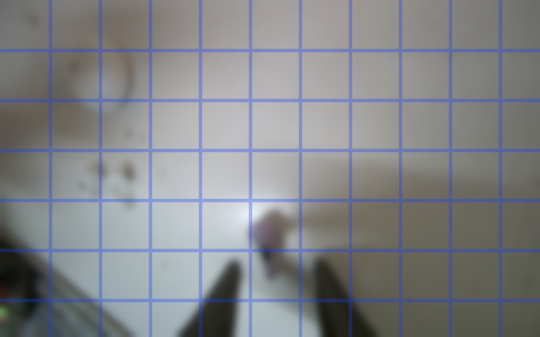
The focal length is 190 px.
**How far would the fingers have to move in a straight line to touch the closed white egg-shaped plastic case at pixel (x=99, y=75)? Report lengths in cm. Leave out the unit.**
16.6

